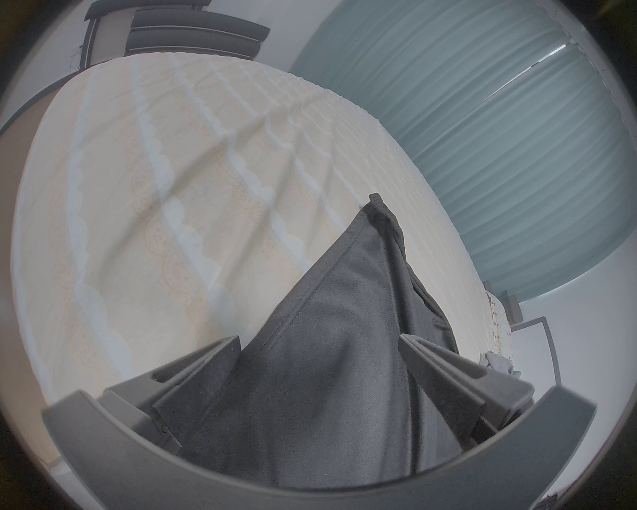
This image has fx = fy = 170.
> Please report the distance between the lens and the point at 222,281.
I'd say 103 millimeters.
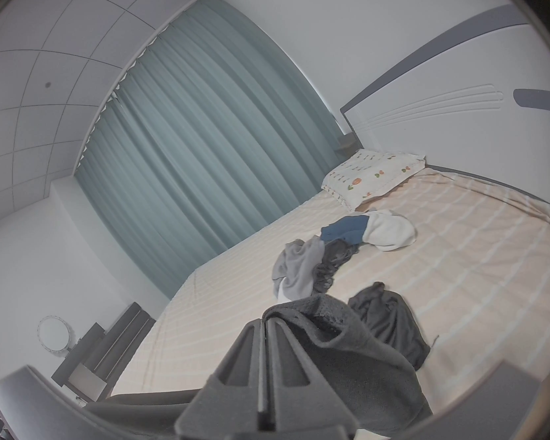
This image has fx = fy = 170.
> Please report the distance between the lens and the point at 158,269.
I'd say 2188 millimeters.
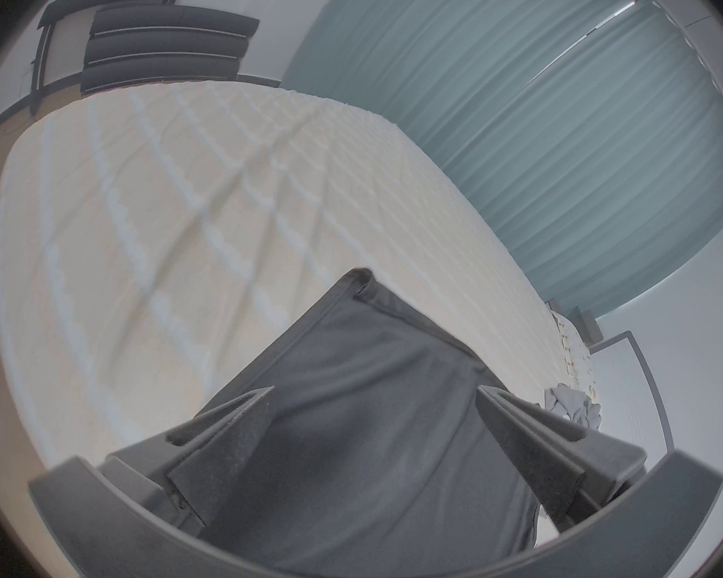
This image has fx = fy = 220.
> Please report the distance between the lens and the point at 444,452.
I'd say 201 millimeters.
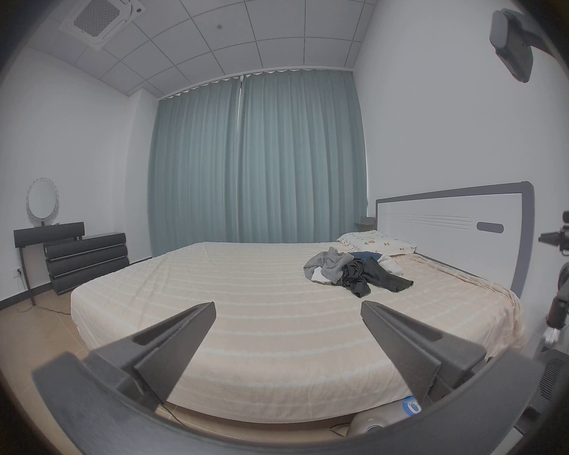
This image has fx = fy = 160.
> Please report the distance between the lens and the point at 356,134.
I'd say 1812 millimeters.
